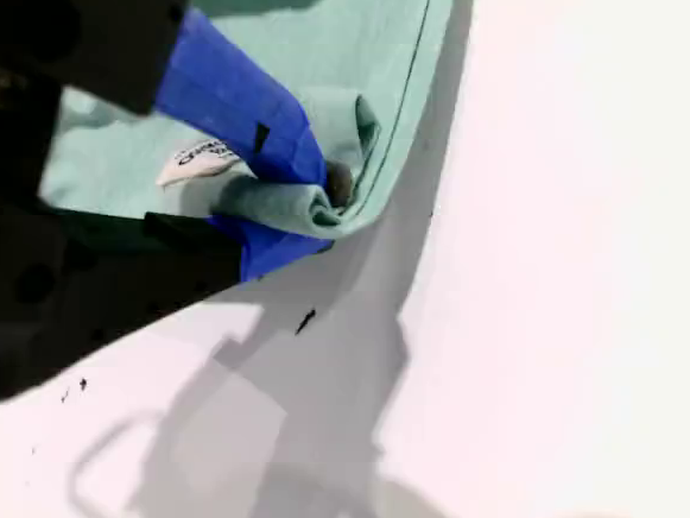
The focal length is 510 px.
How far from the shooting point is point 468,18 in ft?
0.425

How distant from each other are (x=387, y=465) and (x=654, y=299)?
66 millimetres

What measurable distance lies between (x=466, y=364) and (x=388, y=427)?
2.3cm

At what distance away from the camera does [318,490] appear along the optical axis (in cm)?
11.7

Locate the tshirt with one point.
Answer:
(356, 133)

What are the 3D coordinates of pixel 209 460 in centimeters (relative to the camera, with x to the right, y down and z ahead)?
(-3.2, 5.4, 13.0)

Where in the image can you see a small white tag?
(198, 159)

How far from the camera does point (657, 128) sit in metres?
0.104

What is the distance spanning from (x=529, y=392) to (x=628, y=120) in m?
0.067

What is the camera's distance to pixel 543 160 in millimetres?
112

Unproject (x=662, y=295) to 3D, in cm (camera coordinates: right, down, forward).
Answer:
(6.1, 0.8, 9.7)

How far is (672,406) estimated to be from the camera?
0.092 meters

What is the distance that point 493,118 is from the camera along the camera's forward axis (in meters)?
0.120

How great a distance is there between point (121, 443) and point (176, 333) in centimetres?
3.3

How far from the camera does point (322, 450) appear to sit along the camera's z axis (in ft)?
0.389

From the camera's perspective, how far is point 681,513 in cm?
8.8

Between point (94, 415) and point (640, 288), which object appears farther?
point (94, 415)
